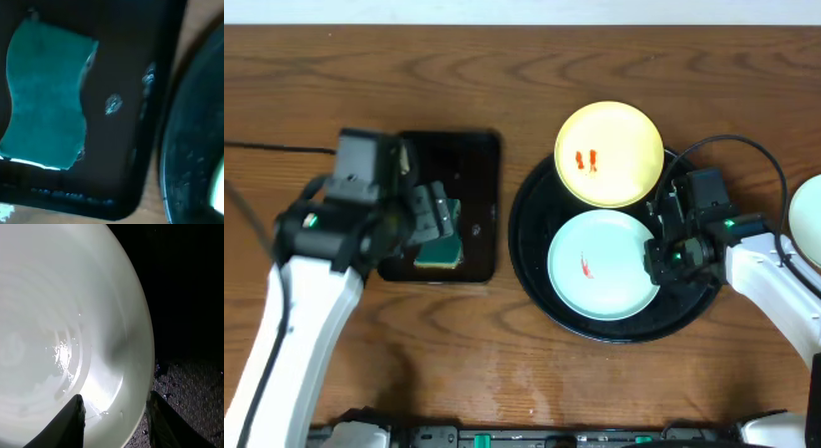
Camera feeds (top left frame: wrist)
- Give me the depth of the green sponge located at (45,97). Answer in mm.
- It's roughly 242 mm from the lens.
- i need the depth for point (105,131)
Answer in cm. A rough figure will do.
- 28 cm, roughly.
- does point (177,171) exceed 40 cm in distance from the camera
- Nope
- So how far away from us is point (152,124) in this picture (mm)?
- Roughly 281 mm.
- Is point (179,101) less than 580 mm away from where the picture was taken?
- Yep
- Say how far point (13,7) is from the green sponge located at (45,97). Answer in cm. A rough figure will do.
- That's roughly 9 cm.
